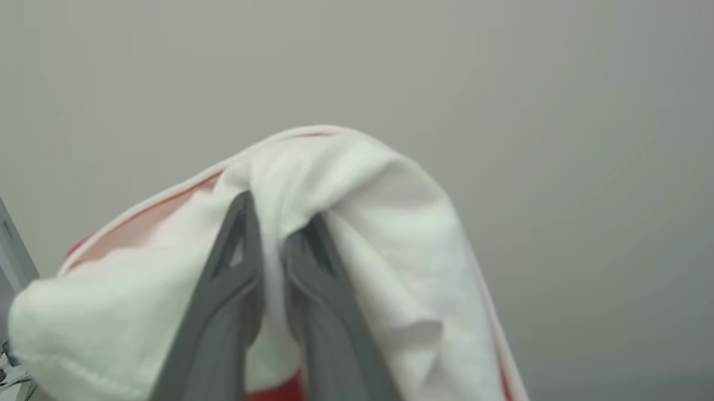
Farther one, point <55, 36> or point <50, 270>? point <50, 270>
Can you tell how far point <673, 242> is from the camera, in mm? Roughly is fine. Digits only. 578
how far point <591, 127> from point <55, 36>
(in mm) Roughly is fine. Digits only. 615
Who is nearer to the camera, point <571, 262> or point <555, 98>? point <555, 98>
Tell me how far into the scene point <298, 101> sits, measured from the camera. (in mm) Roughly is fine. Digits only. 537
